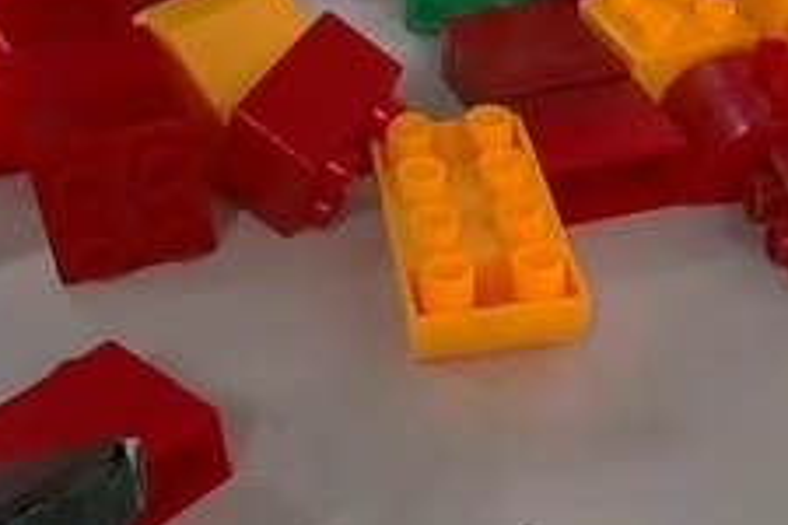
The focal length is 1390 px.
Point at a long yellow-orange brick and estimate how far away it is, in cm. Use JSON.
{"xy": [481, 225], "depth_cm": 25.5}
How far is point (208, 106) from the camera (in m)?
0.271
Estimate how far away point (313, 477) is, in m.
0.230
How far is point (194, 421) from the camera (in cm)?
21.7
